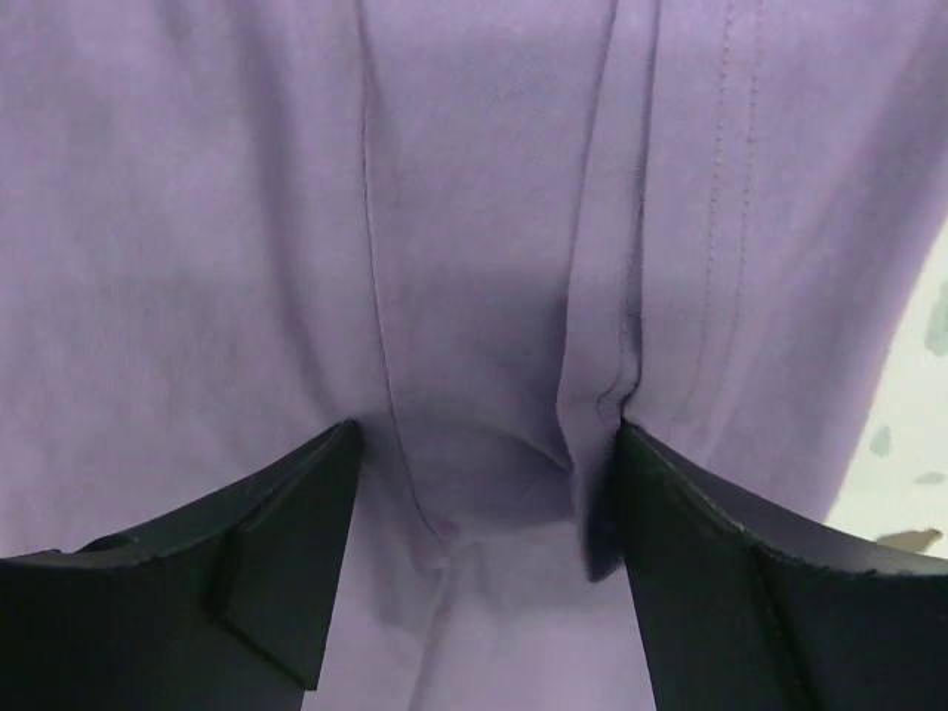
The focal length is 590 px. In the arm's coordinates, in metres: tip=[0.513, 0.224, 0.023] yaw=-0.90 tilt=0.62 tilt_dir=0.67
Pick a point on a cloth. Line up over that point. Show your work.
Cloth: pixel (489, 230)
Where the gripper would land: (480, 434)
Offset right in the picture ≈ 0.003 m
Offset up in the picture ≈ 0.052 m
Picture right, in the arm's axes = (cos(yaw), sin(yaw)) = (cos(-0.90), sin(-0.90)) = (0.622, -0.783)
Picture up, in the arm's axes = (-sin(yaw), cos(yaw)) = (0.783, 0.622)
Move = offset right × picture right + offset up × picture up = 0.003 × (0.622, -0.783) + 0.052 × (0.783, 0.622) = (0.043, 0.030) m
Target = tip + move = (0.513, 0.224) + (0.043, 0.030) = (0.556, 0.254) m
Distance to move = √(0.043² + 0.030²) = 0.052 m
Lined up before the move (within 0.02 m)? 0.052 ≥ 0.02, so no
